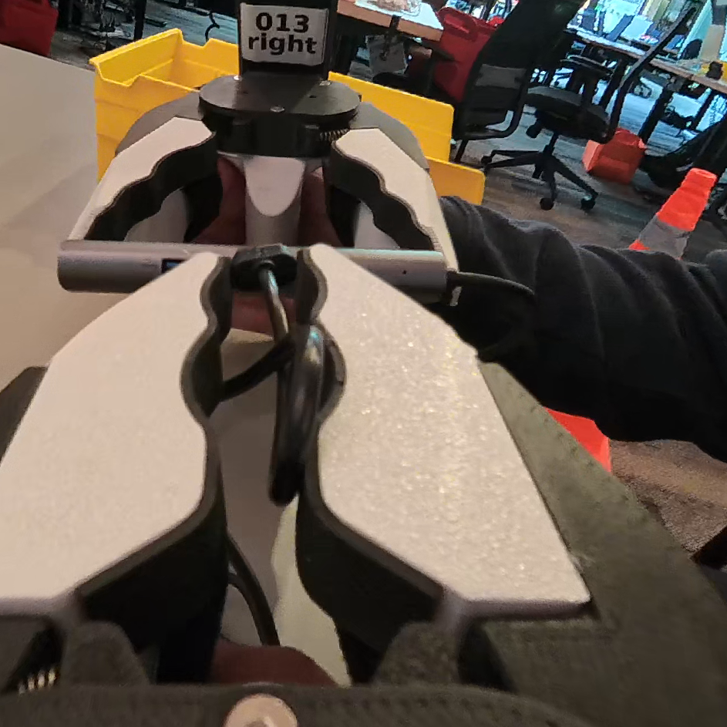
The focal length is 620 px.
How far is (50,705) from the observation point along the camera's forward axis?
0.165ft

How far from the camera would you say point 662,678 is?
0.212 ft

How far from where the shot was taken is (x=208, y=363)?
3.78 inches

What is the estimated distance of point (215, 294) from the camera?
109mm

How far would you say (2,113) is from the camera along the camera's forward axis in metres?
0.521

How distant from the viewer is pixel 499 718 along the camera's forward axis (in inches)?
2.19

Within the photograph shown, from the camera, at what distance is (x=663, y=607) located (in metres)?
0.070

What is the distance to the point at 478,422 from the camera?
8.8 centimetres

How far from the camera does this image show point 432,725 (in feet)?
0.178

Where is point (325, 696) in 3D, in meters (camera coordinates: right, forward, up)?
(-0.004, 0.055, -0.027)
